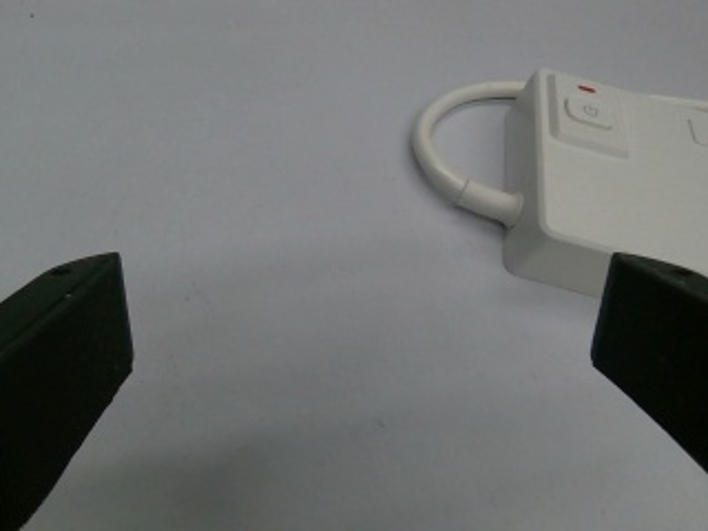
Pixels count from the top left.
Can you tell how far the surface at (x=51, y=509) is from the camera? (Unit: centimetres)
Around 11.1 centimetres.
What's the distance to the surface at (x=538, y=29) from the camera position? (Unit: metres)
0.258 metres, roughly.
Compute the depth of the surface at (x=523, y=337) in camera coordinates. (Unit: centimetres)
Close to 16.1 centimetres.
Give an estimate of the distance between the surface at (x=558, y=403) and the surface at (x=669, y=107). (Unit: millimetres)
Best guess: 132 millimetres.
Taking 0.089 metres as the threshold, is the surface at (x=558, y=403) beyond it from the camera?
yes
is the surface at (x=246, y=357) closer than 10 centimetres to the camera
no
